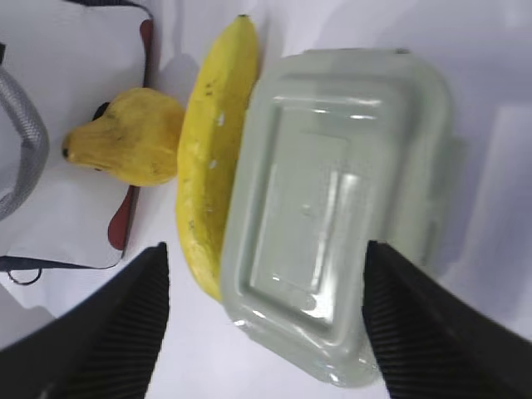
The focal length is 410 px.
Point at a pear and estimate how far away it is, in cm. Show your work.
Location: (128, 137)
Edges: (114, 174), (146, 88)
Size in pixels = sqrt((146 - 114)^2 + (174 - 88)^2) = 92 px
True size: about 6.8 cm
Distance = focal length * true size / size in pixels = 410 * 6.8 / 92 = 30.3 cm
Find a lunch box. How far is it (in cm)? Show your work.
Location: (333, 207)
Edges: (305, 372), (364, 49)
Size in pixels = sqrt((364 - 305)^2 + (372 - 49)^2) = 328 px
True size: about 14.2 cm
Distance = focal length * true size / size in pixels = 410 * 14.2 / 328 = 17.8 cm
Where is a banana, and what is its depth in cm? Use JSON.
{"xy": [212, 150], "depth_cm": 26.5}
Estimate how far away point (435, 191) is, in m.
0.152
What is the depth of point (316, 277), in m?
0.178
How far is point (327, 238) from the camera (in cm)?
17.4
